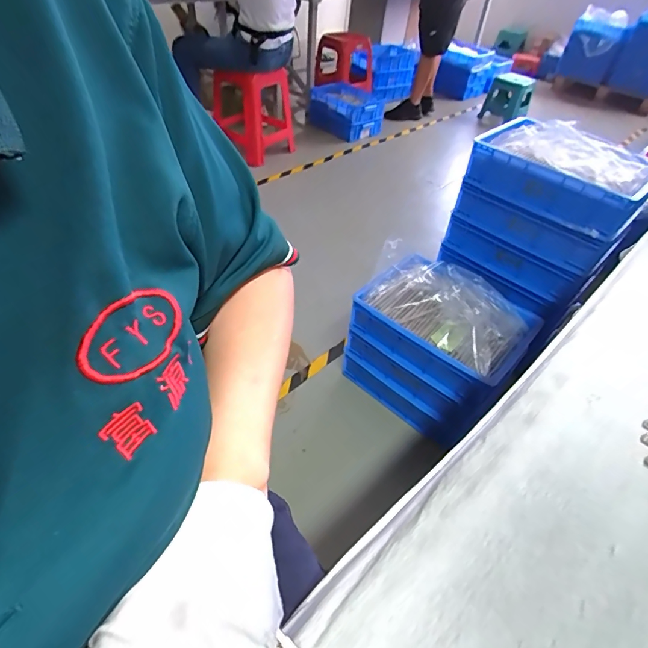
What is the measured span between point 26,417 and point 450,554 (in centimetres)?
22.4

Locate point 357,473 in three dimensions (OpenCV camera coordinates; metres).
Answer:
(0.107, 0.479, 1.318)

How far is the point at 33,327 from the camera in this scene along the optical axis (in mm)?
139

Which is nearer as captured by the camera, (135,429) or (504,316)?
(135,429)

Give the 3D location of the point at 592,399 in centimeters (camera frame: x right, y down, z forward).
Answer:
(21.4, 6.0, 32.8)

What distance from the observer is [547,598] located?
0.754 feet

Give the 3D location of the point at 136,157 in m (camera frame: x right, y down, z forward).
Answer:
(-0.079, -0.070, 0.173)

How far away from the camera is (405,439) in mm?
1226

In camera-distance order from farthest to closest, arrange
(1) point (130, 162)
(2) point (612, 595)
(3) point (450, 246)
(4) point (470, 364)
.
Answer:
(3) point (450, 246) > (4) point (470, 364) > (2) point (612, 595) > (1) point (130, 162)

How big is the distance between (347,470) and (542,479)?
3.702 feet

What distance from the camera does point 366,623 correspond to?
0.213 m

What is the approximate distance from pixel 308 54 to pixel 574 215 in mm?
2189

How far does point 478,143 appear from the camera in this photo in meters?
1.047

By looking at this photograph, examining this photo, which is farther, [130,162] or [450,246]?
[450,246]

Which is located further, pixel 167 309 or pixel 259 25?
pixel 259 25

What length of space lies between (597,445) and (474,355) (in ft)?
2.081

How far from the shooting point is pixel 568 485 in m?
0.274

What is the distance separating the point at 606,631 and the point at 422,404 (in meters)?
0.854

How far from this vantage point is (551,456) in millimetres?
288

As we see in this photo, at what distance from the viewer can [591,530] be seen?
0.256m

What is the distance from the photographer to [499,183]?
1.038 meters

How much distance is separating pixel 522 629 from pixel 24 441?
9.99 inches

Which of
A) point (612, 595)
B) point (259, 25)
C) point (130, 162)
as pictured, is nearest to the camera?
point (130, 162)
